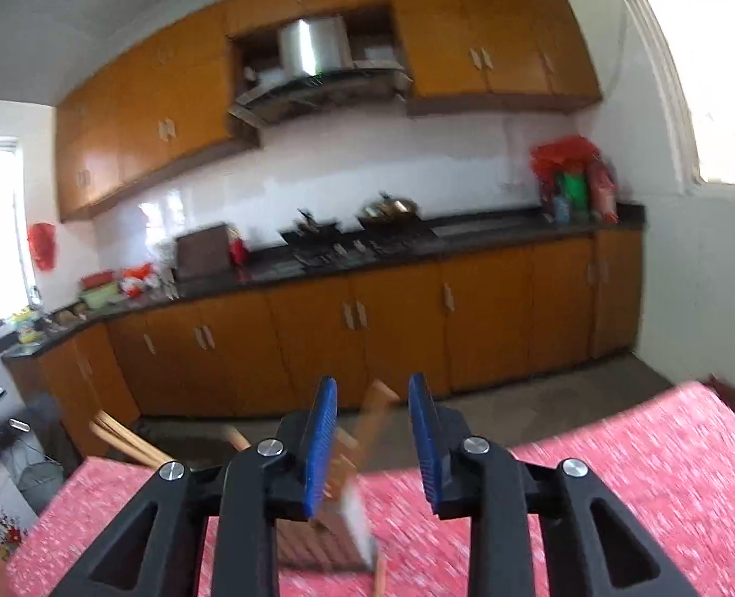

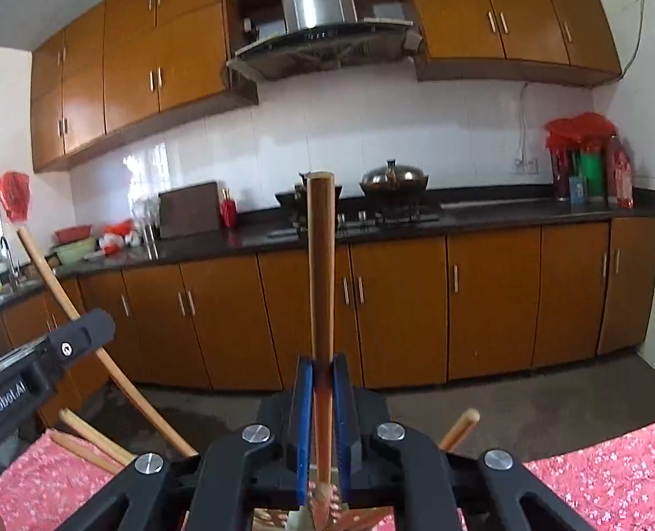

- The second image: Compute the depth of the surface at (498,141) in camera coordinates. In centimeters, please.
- Around 169cm
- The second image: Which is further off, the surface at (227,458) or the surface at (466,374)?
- The surface at (466,374)
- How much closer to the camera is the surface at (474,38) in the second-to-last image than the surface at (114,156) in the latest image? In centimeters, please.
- 79cm
